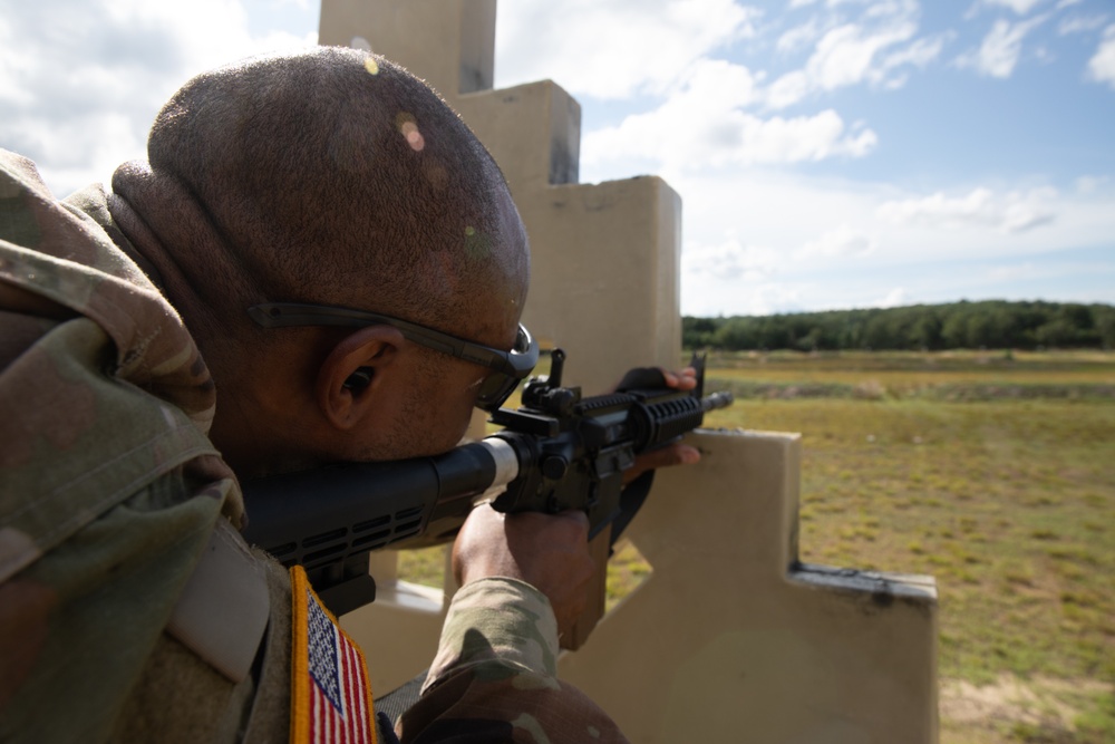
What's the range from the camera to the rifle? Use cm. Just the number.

50.8

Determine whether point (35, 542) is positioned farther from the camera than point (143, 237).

No.

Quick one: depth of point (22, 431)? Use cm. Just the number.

20.7

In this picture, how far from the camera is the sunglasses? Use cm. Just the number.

39.9

